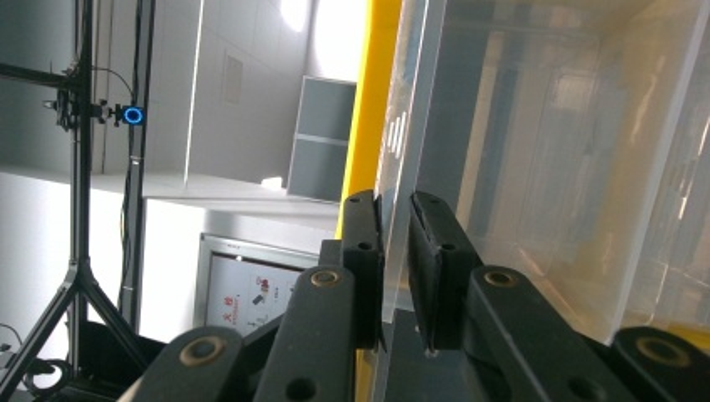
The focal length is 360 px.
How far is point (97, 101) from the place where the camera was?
4.037 feet

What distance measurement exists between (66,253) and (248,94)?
1.621 meters

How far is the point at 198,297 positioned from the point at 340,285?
1.645m

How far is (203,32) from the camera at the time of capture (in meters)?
2.226

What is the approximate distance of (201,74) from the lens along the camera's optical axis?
224.7 cm

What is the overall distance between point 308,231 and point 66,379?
1.023 meters

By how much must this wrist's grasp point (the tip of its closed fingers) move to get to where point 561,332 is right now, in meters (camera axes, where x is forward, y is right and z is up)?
(-0.055, 0.024, -0.014)

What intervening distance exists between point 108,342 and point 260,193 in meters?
0.996

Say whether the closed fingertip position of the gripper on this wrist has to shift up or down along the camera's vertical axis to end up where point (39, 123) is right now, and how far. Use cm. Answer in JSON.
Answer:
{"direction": "up", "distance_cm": 36.5}

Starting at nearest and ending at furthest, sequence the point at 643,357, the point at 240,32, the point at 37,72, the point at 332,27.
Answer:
the point at 643,357, the point at 37,72, the point at 240,32, the point at 332,27

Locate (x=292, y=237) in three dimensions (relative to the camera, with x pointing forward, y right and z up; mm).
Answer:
(1426, -249, -139)

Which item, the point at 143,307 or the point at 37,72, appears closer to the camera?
the point at 37,72

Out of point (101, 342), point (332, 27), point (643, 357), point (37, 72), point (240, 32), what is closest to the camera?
point (643, 357)

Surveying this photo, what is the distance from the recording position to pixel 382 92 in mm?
139

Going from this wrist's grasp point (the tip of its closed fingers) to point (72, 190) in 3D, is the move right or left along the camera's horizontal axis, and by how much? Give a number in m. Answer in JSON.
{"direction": "left", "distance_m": 0.949}

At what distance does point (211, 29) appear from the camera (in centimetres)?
229.3

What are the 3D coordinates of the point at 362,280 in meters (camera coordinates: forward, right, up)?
(0.080, 0.001, -0.017)

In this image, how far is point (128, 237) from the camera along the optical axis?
59.43 inches

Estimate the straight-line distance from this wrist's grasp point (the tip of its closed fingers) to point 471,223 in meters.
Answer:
0.078

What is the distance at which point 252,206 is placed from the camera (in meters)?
1.644

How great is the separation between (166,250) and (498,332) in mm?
1699

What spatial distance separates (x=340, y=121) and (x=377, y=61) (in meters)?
1.836

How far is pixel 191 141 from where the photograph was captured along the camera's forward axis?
2221mm

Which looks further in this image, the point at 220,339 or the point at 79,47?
the point at 79,47

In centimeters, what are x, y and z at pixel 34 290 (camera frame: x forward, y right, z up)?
(158.2, -141.0, -39.1)

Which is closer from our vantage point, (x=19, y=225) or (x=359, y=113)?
(x=359, y=113)

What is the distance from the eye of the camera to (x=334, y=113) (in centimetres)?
193.8
